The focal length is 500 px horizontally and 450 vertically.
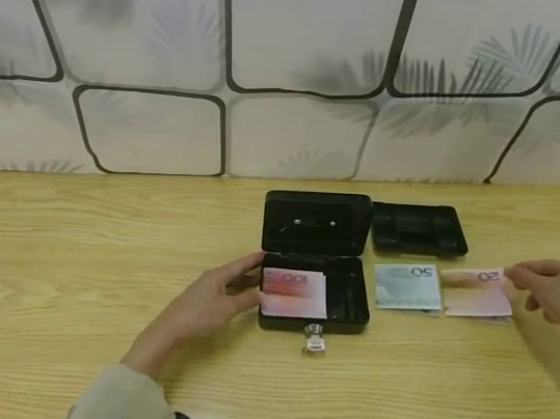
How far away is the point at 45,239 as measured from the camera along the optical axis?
0.642 meters

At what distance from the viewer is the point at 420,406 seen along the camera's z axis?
54.7cm

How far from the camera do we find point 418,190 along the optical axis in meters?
0.743

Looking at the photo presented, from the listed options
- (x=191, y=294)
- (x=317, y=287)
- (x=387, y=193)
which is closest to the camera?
(x=191, y=294)

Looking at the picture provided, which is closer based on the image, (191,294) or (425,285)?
(191,294)

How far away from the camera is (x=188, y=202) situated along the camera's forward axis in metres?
0.715

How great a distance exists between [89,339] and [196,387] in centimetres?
13.5

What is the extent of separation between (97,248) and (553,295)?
520 millimetres

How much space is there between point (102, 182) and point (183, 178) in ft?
0.399

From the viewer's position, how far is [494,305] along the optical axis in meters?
0.619

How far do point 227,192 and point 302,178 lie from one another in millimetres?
117

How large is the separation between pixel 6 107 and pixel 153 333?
1.246ft

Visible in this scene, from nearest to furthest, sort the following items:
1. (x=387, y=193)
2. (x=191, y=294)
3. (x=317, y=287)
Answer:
(x=191, y=294) < (x=317, y=287) < (x=387, y=193)

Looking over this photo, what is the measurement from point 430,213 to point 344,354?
25.3cm

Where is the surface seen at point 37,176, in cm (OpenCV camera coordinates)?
(-36.1, -5.5, 71.7)

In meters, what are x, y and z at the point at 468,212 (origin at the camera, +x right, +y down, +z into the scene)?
(0.263, 0.003, 0.725)

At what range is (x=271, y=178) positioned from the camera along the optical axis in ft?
2.493

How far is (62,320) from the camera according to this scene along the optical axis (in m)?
0.573

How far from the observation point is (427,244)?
2.207ft

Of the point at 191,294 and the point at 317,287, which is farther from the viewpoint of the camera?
the point at 317,287

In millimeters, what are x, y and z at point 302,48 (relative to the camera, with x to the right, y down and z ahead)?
(25, -202, 549)

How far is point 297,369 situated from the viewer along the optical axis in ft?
1.839
